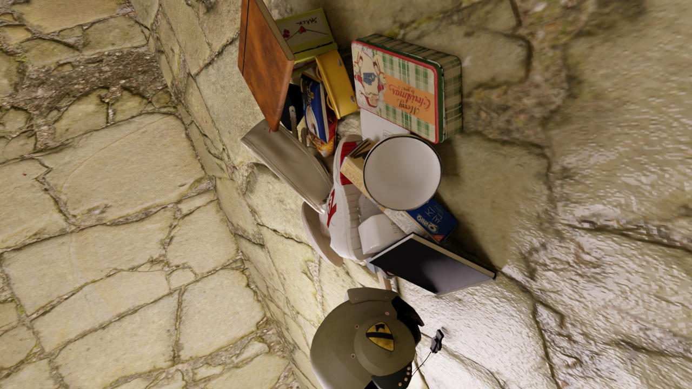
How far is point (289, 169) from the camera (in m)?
0.994
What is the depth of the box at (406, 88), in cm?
72.3
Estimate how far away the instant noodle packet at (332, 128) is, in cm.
105.7
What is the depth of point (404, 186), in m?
0.788
